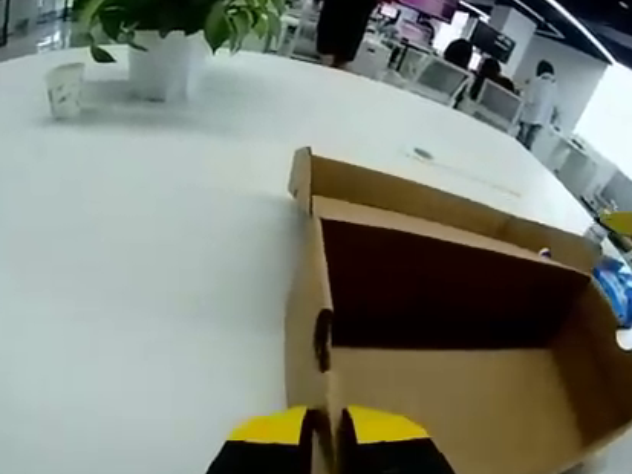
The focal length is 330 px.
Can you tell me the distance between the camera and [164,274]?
0.23 metres

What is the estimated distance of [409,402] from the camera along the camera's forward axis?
17.9cm

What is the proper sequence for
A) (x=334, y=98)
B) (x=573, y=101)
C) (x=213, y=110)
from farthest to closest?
(x=573, y=101) → (x=334, y=98) → (x=213, y=110)

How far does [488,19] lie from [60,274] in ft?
25.02

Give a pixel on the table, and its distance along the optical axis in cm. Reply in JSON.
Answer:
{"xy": [58, 300], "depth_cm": 17.9}

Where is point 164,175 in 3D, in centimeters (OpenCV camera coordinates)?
(-16.3, -6.9, 31.7)

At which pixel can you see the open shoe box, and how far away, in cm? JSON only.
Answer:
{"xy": [472, 361], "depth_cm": 21.6}

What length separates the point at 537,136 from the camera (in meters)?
2.94

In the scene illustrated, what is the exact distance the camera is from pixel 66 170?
28.6 centimetres

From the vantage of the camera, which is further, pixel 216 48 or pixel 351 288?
pixel 216 48

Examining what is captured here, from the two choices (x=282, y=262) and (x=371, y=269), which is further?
(x=282, y=262)

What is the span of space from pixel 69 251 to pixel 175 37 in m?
0.36

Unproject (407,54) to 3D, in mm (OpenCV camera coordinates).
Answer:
(893, -1868, 2795)

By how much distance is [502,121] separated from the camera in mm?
2695

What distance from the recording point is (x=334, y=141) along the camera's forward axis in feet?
1.59

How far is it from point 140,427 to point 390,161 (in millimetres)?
466

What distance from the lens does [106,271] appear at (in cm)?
21.1

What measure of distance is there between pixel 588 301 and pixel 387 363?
211 mm

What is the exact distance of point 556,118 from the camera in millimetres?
2826
